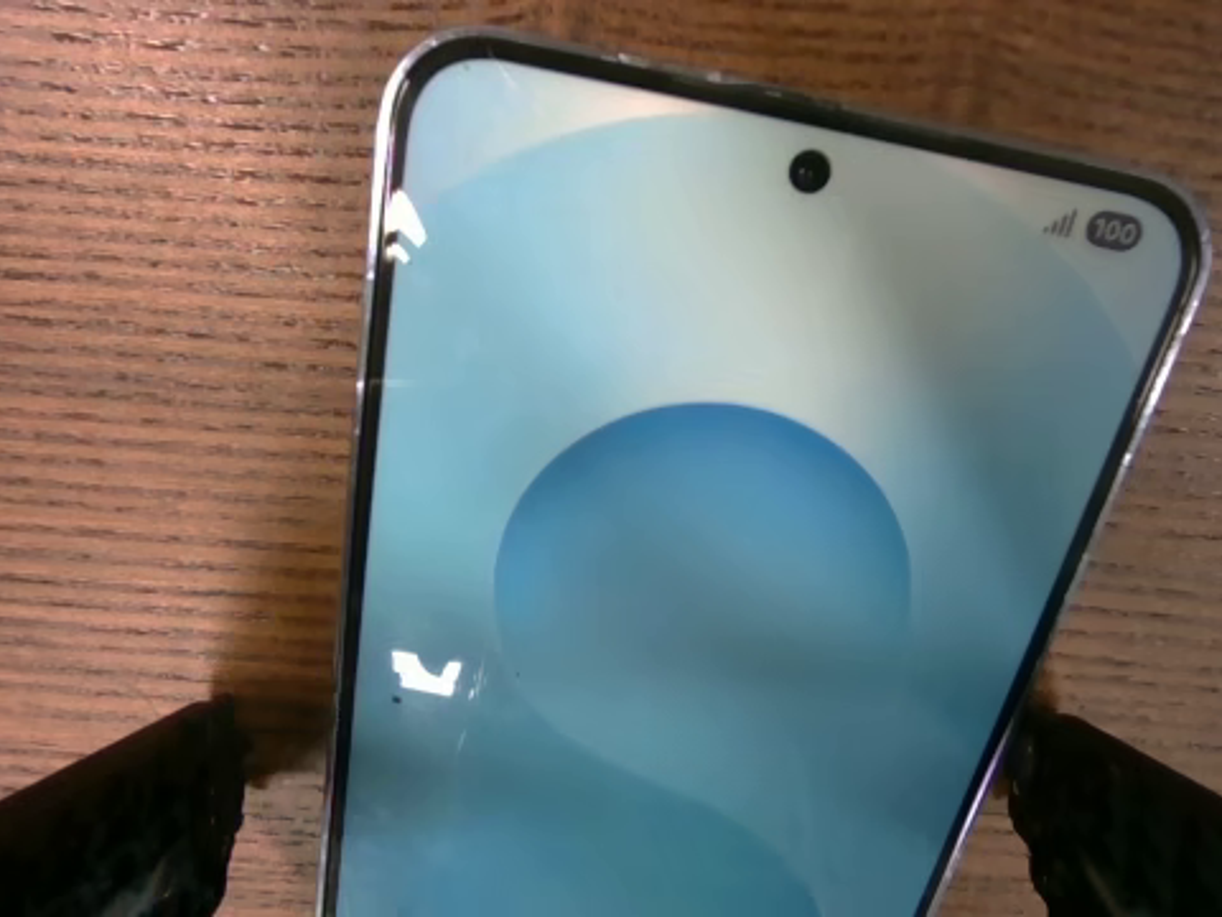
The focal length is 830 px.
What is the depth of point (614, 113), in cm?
7.1
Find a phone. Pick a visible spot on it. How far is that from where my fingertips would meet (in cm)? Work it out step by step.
Where the fingertips would meet: at (634, 754), depth ≈ 9.5 cm
Phone: at (775, 327), depth ≈ 7.7 cm
Forward = object depth - fingertip depth = 7.7 - 9.5 = -1.8 cm
Right of the fingertips ≈ 1.3 cm
Down from the fingertips ≈ -4.6 cm
Distance = sqrt(forward^2 + right^2 + down^2) = sqrt((-1.8)^2 + 1.3^2 + (-4.6)^2) = 5.1 cm
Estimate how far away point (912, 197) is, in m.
0.075
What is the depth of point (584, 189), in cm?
7.3
